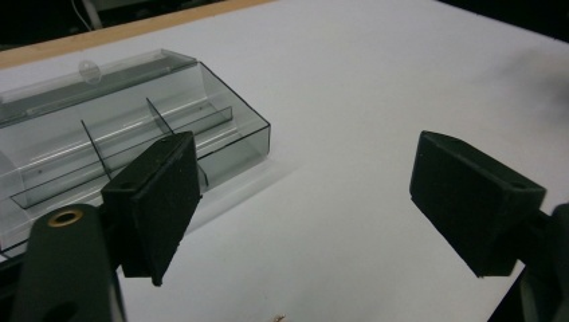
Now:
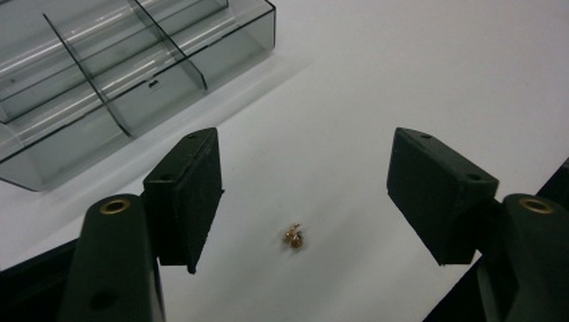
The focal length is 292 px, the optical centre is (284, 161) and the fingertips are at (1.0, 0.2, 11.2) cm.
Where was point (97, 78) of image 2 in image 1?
[114, 173]
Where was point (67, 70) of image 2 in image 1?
[91, 165]
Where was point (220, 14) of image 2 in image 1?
[225, 125]
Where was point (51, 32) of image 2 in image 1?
[84, 133]
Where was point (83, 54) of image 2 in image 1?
[106, 152]
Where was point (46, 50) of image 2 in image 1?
[76, 147]
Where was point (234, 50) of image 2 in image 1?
[235, 155]
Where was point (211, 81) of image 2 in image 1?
[212, 179]
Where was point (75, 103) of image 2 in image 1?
[91, 194]
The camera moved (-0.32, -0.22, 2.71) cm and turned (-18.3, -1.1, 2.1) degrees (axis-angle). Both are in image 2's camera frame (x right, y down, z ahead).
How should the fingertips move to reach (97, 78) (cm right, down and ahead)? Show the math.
Same point in image 1: (114, 173)
Lens distortion: small
Without the rotation = (114, 173) rotated by (18.3, 1.1, -2.1) degrees = (114, 84)
Parallax in x = 114 - 97 = 17 px
Pixels from centre = 114 - 284 = -170 px
Depth = (focal length * move right - pixels from centre * move ahead) / parallax = (292 * (-0.32) - (-170) * 2.71) / 17 = (-93.44 - (-460.7)) / 17 = 367.26 / 17 = 21.6 cm
Right of the camera ~ -14.0 cm
Down from the camera ~ -6.2 cm
Offset = (right, down, depth) - fingertips = (-14.0, -6.2, 21.6) - (1.0, 0.2, 11.2) = (-15.0, -6.4, 10.4) cm
Between the fingers? no
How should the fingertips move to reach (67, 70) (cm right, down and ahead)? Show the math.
Same point in image 1: (91, 165)
Lens distortion: small
Without the rotation = (91, 165) rotated by (18.3, 1.1, -2.1) degrees = (89, 77)
Parallax in x = 89 - 67 = 22 px
Pixels from centre = 89 - 284 = -195 px
Depth = (focal length * move right - pixels from centre * move ahead) / parallax = (292 * (-0.32) - (-195) * 2.71) / 22 = (-93.44 - (-528.45)) / 22 = 435.01 / 22 = 19.8 cm
Right of the camera ~ -14.9 cm
Down from the camera ~ -6.2 cm
Offset = (right, down, depth) - fingertips = (-14.9, -6.2, 19.8) - (1.0, 0.2, 11.2) = (-15.9, -6.4, 8.6) cm
Between the fingers? no
